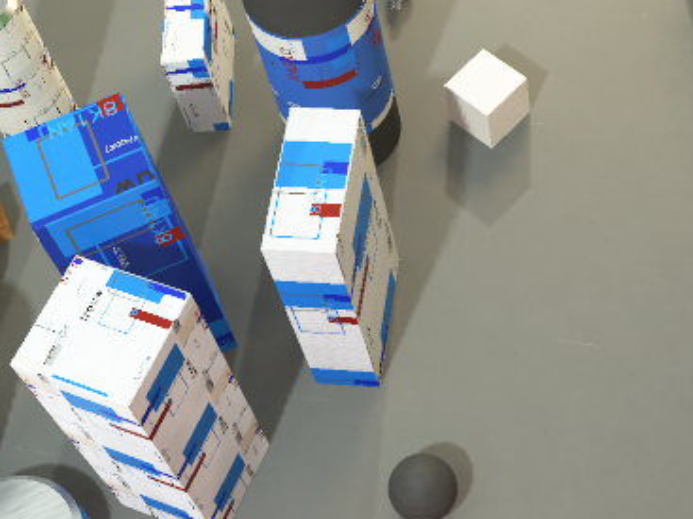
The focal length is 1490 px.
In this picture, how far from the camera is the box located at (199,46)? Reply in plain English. From the viewpoint of this photo, the box located at (199,46) is 96.3 cm away.
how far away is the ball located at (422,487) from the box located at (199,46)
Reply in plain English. The box located at (199,46) and the ball located at (422,487) sit about 32.4 cm from each other.
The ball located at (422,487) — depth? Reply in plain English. The ball located at (422,487) appears at a camera distance of 83.4 cm.
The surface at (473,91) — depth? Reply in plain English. The surface at (473,91) appears at a camera distance of 96.3 cm.
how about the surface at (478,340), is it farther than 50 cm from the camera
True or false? True.
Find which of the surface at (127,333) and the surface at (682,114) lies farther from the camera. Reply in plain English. As for the surface at (127,333) and the surface at (682,114), the farther away is the surface at (682,114).
